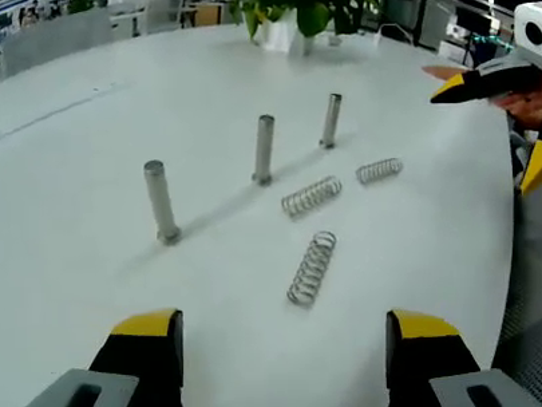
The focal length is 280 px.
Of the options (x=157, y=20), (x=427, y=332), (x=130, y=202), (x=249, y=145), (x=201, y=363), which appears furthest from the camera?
(x=157, y=20)

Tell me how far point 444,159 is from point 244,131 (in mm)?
250

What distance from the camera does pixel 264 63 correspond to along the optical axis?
1.820 feet

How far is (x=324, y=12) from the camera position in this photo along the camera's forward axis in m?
0.517

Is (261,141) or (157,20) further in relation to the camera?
(157,20)

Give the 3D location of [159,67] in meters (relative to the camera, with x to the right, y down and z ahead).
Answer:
(-0.231, -0.277, 0.505)

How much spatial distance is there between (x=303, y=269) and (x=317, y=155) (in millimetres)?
140

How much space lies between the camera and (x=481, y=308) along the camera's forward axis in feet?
0.497

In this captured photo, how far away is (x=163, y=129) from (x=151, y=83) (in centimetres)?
19.1

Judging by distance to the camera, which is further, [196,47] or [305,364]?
[196,47]

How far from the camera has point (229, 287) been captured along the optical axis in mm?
163

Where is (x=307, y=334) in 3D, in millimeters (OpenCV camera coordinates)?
(19, 72, 144)

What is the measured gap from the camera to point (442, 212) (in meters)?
0.228

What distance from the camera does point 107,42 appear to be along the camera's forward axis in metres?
0.805

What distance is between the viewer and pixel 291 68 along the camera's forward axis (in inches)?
20.95

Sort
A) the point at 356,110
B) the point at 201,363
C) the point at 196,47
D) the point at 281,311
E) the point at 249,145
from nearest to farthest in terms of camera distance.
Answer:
1. the point at 201,363
2. the point at 281,311
3. the point at 249,145
4. the point at 356,110
5. the point at 196,47

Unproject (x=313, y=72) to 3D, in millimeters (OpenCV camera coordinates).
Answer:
(86, -264, 527)

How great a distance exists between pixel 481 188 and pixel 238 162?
277 mm

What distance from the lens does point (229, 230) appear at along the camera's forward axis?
7.74 inches

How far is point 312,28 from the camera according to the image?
54.1 cm

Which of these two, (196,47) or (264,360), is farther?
(196,47)

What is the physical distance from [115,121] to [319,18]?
1.571 feet

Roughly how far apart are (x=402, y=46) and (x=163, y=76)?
1330mm
